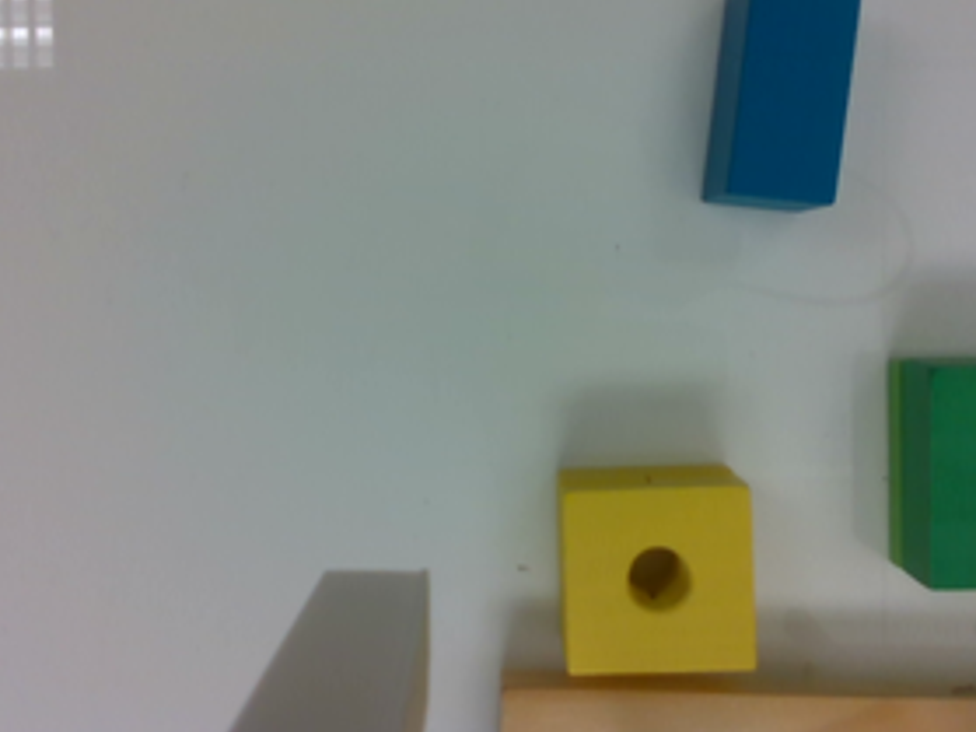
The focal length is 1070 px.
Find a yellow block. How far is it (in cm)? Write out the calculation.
Pixel: (655, 541)
Edges: (655, 471), (660, 670)
Apparent size = sqrt((660 - 655)^2 + (670 - 471)^2) = 199 px
Real size ≈ 5.3 cm
Depth = focal length * real size / apparent size = 1070 * 5.3 / 199 = 28.5 cm
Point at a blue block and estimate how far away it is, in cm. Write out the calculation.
Pixel: (788, 40)
Edges: (720, 80), (848, 95)
Apparent size = sqrt((848 - 720)^2 + (95 - 80)^2) = 129 px
Real size ≈ 3.4 cm
Depth = focal length * real size / apparent size = 1070 * 3.4 / 129 = 28.2 cm
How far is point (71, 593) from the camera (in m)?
0.317
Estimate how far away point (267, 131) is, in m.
0.311
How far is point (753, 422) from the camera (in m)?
0.314
